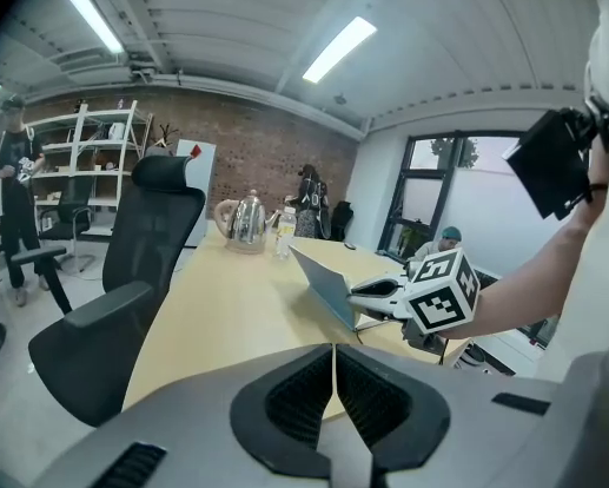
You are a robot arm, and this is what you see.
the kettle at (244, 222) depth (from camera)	67.5 cm
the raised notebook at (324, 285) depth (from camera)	39.4 cm
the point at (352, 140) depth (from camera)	354.9 cm
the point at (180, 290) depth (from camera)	36.9 cm
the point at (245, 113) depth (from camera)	279.1 cm
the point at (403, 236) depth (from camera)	282.8 cm
